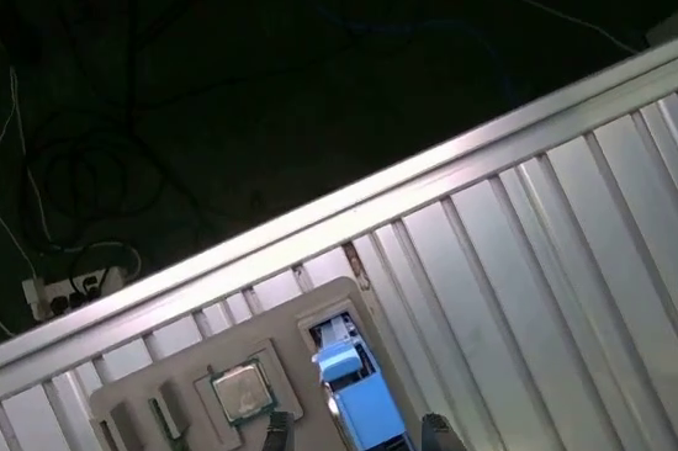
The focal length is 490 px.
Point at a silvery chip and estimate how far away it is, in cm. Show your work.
Pixel: (242, 393)
Endpoints: (233, 368), (253, 416)
Apparent size = √((253 - 233)² + (416 - 368)²) = 52 px
True size ≈ 3.6 cm
Depth = focal length × true size / apparent size = 490 × 3.6 / 52 = 33.9 cm
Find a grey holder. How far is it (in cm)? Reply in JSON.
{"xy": [152, 408], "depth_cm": 31.7}
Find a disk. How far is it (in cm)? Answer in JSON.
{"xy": [358, 406], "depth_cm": 19.6}
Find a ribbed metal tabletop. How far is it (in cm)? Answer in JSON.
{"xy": [547, 260], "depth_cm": 36.1}
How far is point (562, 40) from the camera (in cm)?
122.5
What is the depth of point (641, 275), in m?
0.362
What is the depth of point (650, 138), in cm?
36.6
